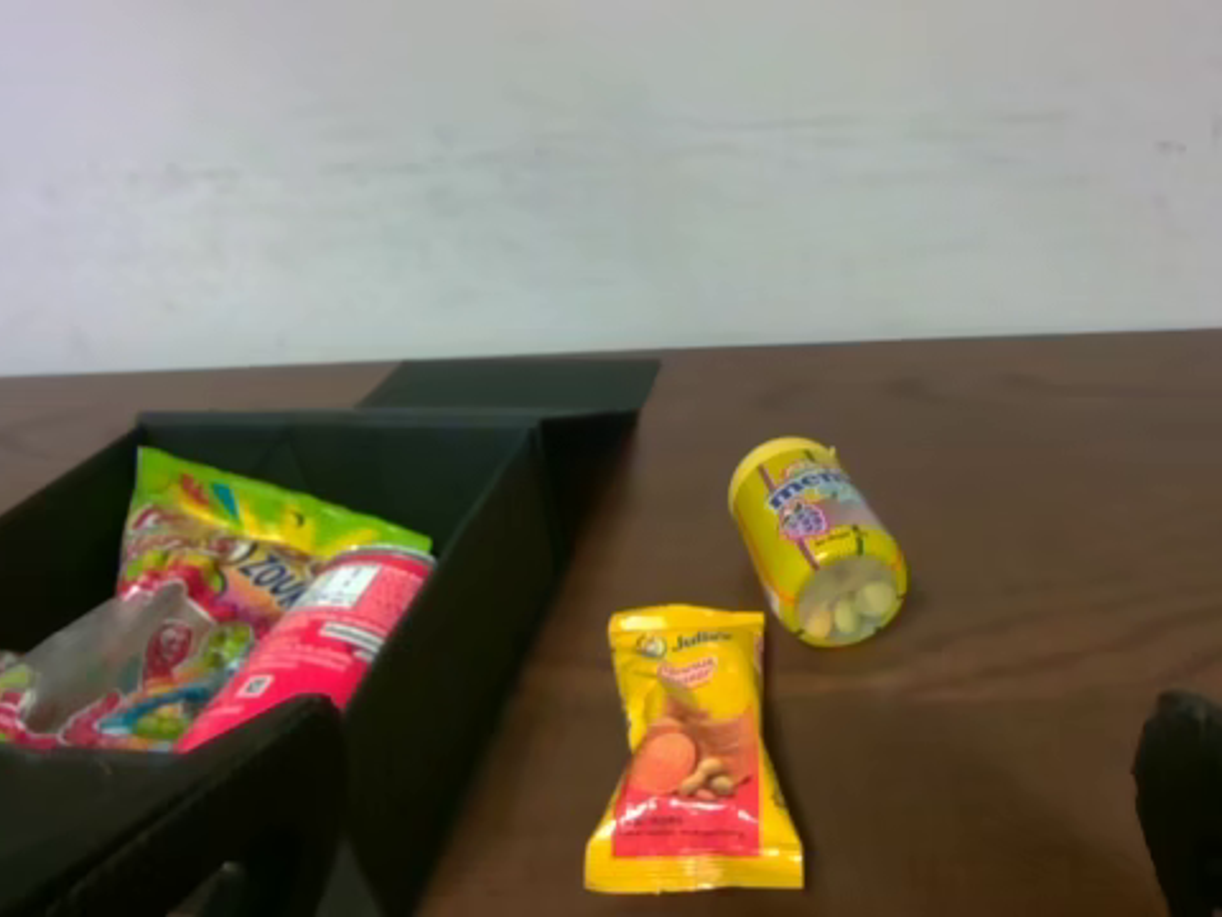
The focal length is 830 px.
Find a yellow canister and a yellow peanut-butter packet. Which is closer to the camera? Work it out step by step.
Yellow canister: pixel (831, 569), depth ≈ 31.2 cm
Yellow peanut-butter packet: pixel (696, 831), depth ≈ 24.9 cm
Depths: 24.9 < 31.2
Closer: yellow peanut-butter packet
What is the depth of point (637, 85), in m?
0.530
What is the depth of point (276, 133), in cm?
55.4
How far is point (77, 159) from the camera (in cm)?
56.8
